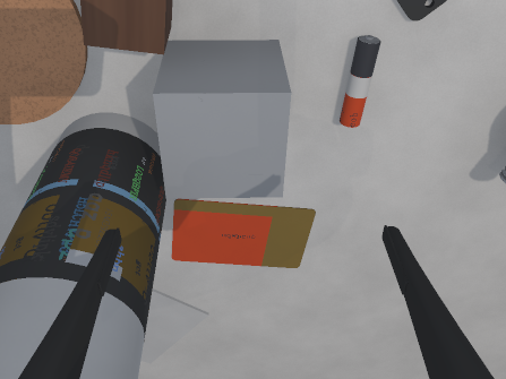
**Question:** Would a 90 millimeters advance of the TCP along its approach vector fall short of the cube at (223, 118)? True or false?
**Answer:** false

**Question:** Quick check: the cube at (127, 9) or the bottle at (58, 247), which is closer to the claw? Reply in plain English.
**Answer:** Between the cube at (127, 9) and the bottle at (58, 247), the end effector is closest to the bottle.

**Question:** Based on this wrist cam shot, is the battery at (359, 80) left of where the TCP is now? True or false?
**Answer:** false

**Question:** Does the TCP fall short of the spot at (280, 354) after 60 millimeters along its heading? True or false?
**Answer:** true

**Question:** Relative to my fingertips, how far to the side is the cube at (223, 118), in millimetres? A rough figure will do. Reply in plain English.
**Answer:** With respect to the gripper tips, the lateral displacement of the cube at (223, 118) is 10 millimeters to the left.

